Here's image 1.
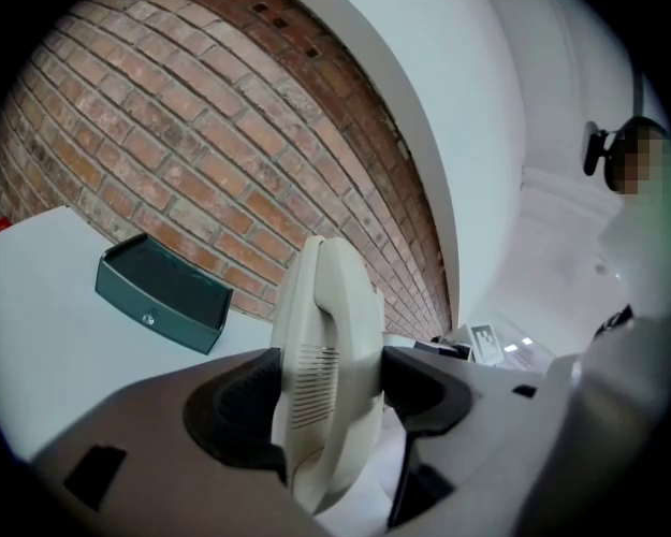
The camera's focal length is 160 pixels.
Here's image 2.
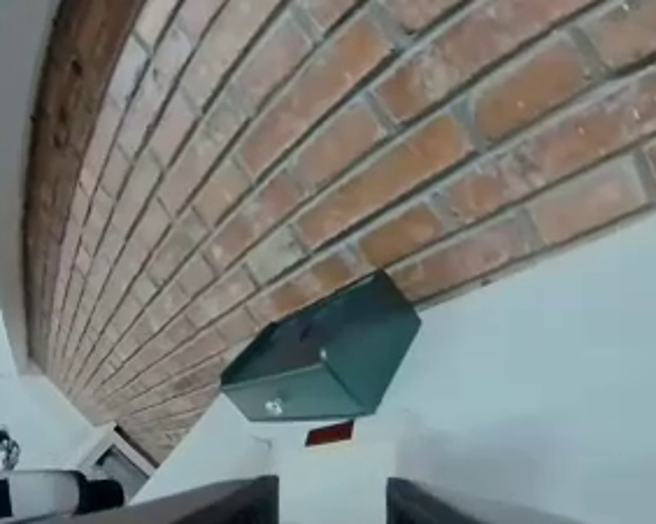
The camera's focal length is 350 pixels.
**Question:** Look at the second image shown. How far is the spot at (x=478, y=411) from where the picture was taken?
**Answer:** 23.0cm.

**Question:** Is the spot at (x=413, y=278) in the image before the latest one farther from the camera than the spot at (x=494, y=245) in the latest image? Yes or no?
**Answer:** Yes.

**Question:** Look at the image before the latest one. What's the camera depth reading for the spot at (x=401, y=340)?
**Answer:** 17.2cm.

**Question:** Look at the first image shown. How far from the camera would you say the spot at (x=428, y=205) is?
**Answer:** 59.6cm.

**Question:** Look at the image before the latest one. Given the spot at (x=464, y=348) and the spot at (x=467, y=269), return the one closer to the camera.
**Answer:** The spot at (x=464, y=348).

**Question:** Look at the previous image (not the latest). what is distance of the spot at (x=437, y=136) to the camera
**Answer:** 29.5cm.

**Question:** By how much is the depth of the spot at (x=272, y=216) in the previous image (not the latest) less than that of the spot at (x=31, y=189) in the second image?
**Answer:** 40.6cm.

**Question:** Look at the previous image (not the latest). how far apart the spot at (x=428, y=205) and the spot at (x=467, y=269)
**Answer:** 48.3cm.

